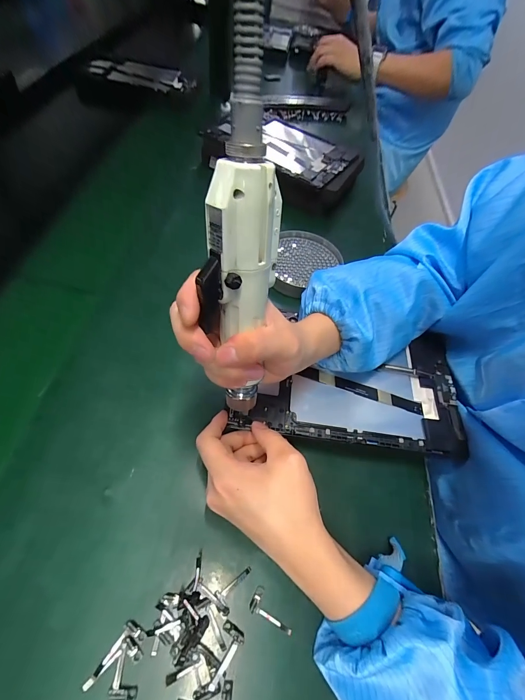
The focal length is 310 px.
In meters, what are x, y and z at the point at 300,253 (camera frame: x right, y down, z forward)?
(0.056, -0.135, 0.461)

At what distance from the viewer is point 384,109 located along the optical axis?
100.7 cm

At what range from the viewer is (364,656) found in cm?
17.7

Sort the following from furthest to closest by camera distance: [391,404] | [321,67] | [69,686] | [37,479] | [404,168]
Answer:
[404,168] > [321,67] > [391,404] > [37,479] > [69,686]

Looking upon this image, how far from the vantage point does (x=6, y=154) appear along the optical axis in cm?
70.5

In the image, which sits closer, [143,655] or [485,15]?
[143,655]

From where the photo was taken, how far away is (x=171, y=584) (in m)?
0.230

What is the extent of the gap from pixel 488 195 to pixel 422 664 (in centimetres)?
36.9

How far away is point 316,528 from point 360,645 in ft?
0.248

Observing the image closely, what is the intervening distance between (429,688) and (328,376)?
0.241 metres

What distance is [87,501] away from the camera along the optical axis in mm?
256

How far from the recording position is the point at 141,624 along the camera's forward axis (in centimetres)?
21.3

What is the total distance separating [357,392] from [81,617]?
29.9 cm

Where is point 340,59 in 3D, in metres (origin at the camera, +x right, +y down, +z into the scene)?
(0.190, -0.682, 0.799)

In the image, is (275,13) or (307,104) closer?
(307,104)

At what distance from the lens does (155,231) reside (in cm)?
45.6

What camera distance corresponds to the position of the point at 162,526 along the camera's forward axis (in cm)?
25.4

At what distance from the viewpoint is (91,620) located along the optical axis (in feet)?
0.698

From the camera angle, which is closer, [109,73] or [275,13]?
[109,73]

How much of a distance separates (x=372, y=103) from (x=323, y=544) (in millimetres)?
313

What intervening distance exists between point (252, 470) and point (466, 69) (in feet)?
3.645

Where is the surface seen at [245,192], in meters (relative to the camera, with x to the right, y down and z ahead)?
(-0.008, -0.077, 0.163)

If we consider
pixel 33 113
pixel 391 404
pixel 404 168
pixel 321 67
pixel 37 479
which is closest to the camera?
pixel 37 479
